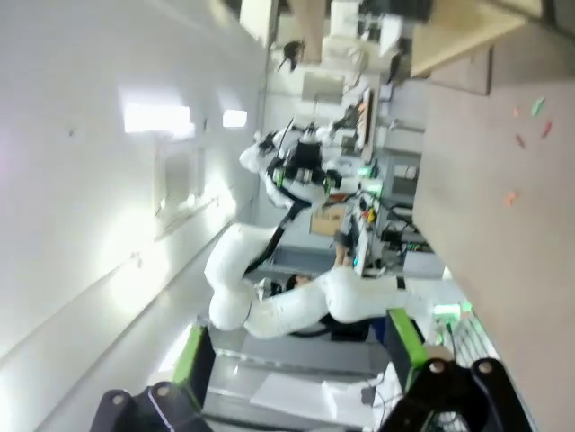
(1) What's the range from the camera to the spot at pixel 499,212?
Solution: 47.2 cm
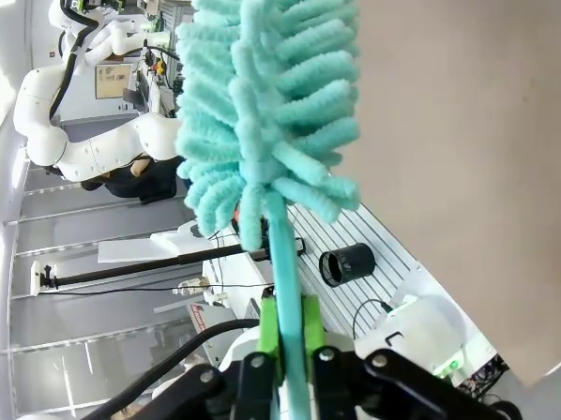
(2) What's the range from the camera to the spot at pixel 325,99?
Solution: 11.2 cm
